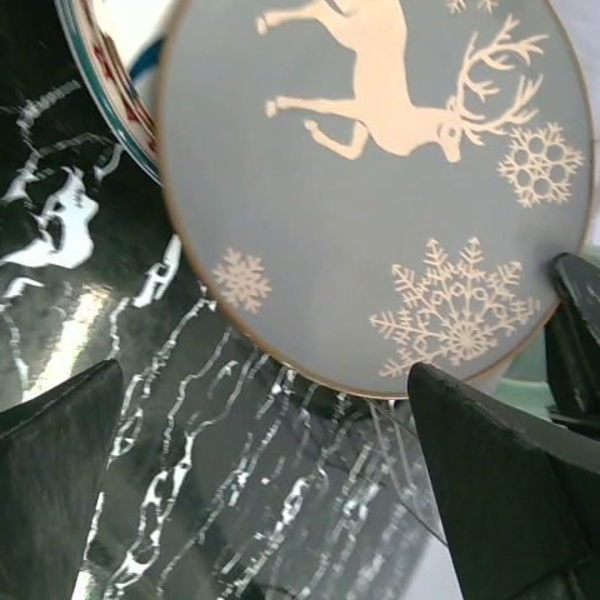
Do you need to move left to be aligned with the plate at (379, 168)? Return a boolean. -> false
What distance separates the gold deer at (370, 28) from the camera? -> 20.5 cm
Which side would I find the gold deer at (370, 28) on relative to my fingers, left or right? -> right
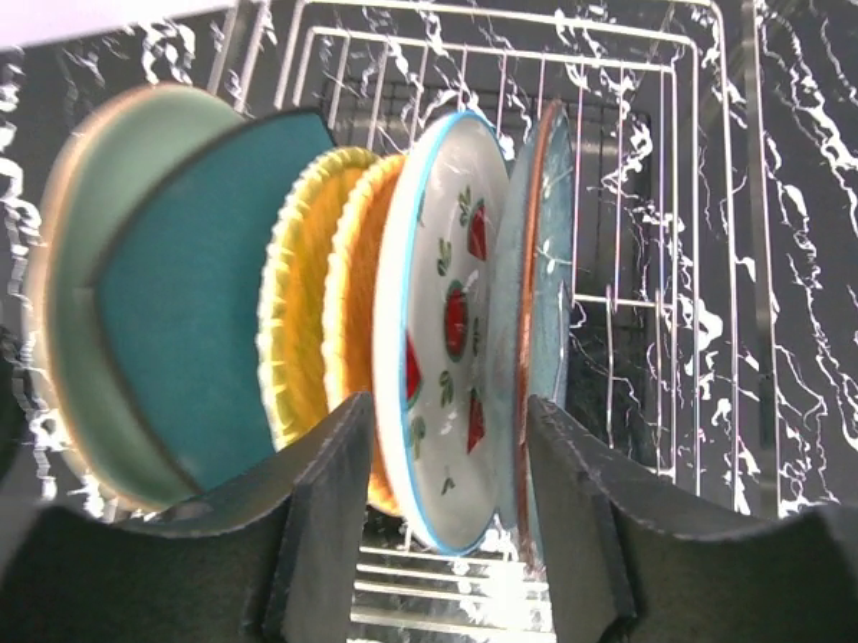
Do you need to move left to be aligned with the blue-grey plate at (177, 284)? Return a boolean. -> true
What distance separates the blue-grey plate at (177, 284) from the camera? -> 21.5 cm
